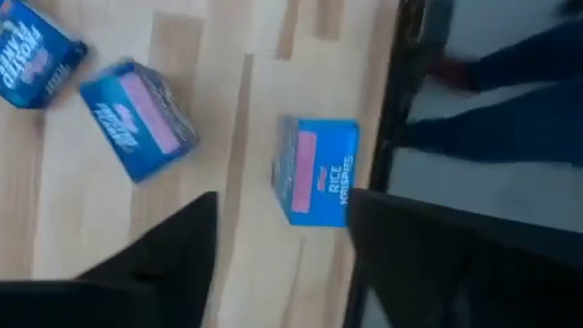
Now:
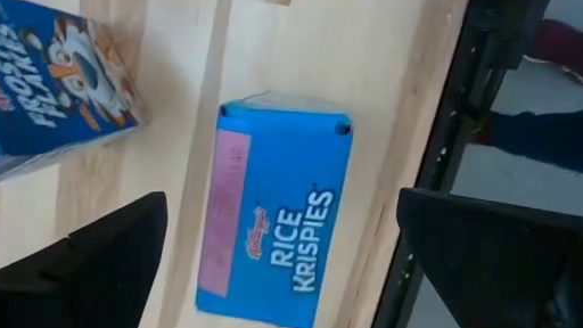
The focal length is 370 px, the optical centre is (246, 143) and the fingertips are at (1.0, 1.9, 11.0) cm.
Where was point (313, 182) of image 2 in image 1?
[345, 152]
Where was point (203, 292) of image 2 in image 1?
[295, 213]
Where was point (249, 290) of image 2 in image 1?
[319, 207]
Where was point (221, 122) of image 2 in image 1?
[300, 131]
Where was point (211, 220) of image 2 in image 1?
[299, 176]
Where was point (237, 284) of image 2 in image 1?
[313, 205]
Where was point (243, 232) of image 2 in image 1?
[315, 179]
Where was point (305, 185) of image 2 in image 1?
[342, 153]
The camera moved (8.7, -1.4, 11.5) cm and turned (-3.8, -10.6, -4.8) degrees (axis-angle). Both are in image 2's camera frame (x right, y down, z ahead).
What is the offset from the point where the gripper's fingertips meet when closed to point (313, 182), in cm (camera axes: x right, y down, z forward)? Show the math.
Match in image 1: (345, 152)
Lens distortion: small
Corrected for the turn = (345, 152) rotated by (3.8, 10.6, 4.8) degrees = (423, 139)
Disparity in x = 423 − 313 = 110 px
Pixels from centre = 423 − 246 = 177 px
Depth = (focal length × move right − pixels from centre × move ahead) / disparity = (370 × 8.7 − 177 × 11.5) / 110 = (3219 − 2035.5) / 110 = 1183.5 / 110 = 10.8 cm
Right of the camera = (x − centre x) × depth / focal length = (313 − 246) × 10.8 / 370 = 2.0 cm
Down from the camera = (y − centre y) × depth / focal length = (182 − 143) × 10.8 / 370 = 1.1 cm
Offset = (right, down, depth) − fingertips = (2.0, 1.1, 10.8) − (1.0, 1.9, 11.0) = (1.0, -0.8, -0.2) cm
If I closed now, would that point be between the fingertips? yes
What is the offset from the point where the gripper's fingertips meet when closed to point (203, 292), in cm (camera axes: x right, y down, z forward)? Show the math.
Match in image 1: (295, 213)
Lens distortion: small
Corrected for the turn = (295, 213) rotated by (3.8, 10.6, 4.8) degrees = (361, 197)
Disparity in x = 361 − 203 = 158 px
Pixels from centre = 361 − 246 = 115 px
Depth = (focal length × move right − pixels from centre × move ahead) / disparity = (370 × 8.7 − 115 × 11.5) / 158 = (3219 − 1322.5) / 158 = 1896.5 / 158 = 12.0 cm
Right of the camera = (x − centre x) × depth / focal length = (203 − 246) × 12.0 / 370 = -1.4 cm
Down from the camera = (y − centre y) × depth / focal length = (292 − 143) × 12.0 / 370 = 4.8 cm
Offset = (right, down, depth) − fingertips = (-1.4, 4.8, 12.0) − (1.0, 1.9, 11.0) = (-2.4, 2.9, 1.0) cm
If I closed now, would that point be between the fingertips? no
